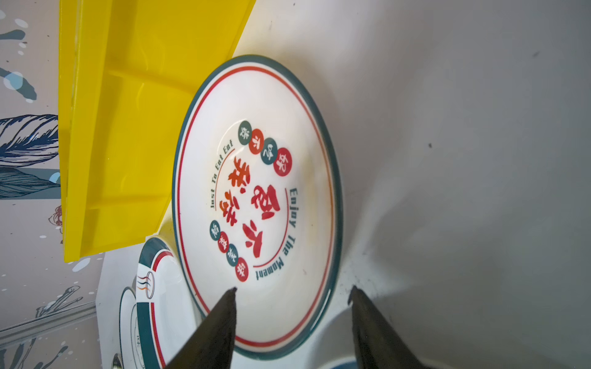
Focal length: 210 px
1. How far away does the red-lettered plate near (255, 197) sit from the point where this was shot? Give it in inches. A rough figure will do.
Around 6 inches
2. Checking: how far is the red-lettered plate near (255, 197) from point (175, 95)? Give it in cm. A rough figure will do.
Around 11 centimeters
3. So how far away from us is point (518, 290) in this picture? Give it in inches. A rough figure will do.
Around 3 inches
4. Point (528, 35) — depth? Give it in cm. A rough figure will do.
Around 7 centimeters
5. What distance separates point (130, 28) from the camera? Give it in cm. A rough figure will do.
Around 13 centimeters
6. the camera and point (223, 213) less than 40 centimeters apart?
Yep
